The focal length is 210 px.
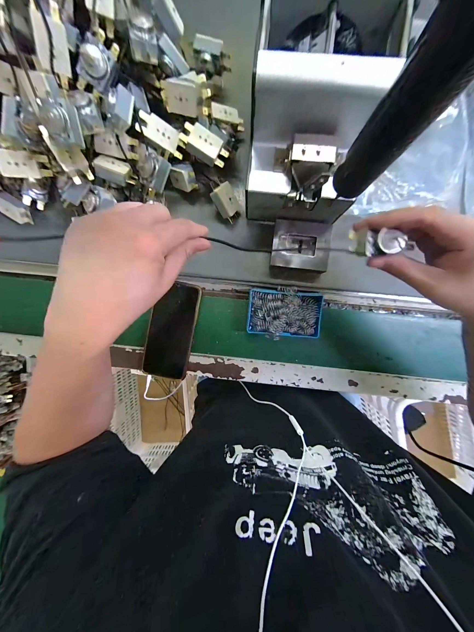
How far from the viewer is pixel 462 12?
94 mm

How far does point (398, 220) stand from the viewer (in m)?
0.18

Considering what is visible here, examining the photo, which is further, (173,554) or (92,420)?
(92,420)

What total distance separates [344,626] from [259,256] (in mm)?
357

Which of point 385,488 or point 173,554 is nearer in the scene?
point 173,554

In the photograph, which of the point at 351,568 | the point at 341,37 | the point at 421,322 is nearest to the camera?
the point at 351,568

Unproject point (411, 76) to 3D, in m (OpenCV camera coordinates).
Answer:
(0.096, -0.132, 0.118)

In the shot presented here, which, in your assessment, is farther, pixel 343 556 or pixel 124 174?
pixel 124 174

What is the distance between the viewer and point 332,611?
0.481 ft

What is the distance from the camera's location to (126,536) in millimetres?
182

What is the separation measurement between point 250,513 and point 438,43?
1.102 ft

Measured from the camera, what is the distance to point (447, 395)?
0.36 m

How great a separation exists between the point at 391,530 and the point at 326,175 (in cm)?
33.4

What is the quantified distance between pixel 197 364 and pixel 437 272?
1.076ft

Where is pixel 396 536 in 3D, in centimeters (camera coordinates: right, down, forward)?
(13.0, 18.0, 17.5)

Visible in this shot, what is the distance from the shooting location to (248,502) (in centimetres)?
20.6

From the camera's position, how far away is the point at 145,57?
0.775ft

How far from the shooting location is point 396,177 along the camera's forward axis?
30.9 centimetres

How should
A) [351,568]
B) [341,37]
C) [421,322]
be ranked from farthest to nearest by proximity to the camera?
[421,322], [341,37], [351,568]

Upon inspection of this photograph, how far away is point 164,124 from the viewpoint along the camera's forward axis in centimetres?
27.0

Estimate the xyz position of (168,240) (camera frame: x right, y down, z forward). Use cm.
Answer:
(-5.3, -5.9, 16.7)
